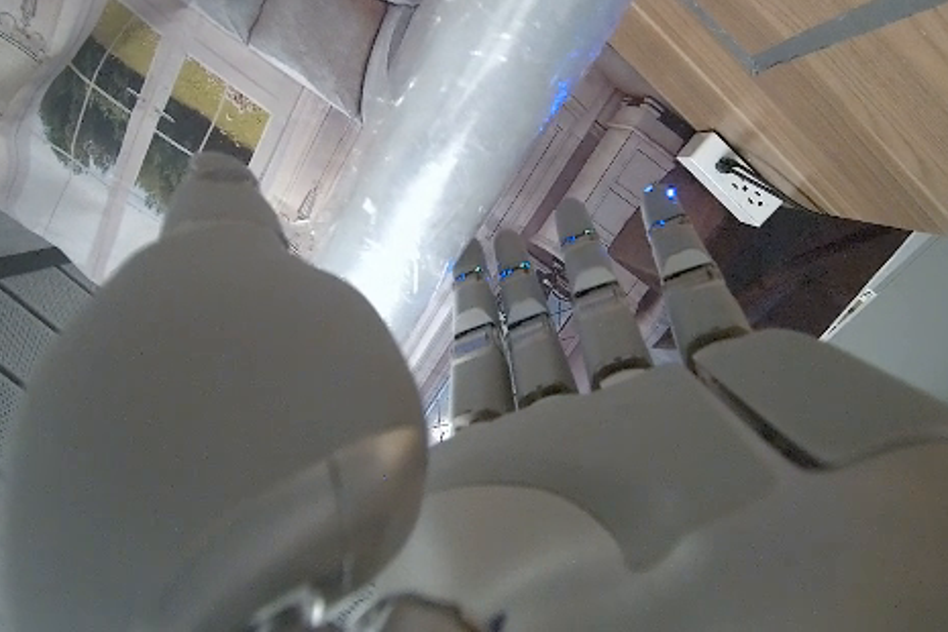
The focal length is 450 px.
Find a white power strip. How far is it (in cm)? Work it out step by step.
Location: (704, 151)
Opposite edges: (691, 140), (767, 217)
Span in pixels = √((767 - 691)² + (217 - 140)²) = 108 px
Actual span ≈ 14.8 cm
Depth = focal length · actual span / span in pixels = 450 · 14.8 / 108 = 61.7 cm
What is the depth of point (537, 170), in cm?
73.5
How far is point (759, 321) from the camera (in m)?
0.760
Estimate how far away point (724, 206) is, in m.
0.730
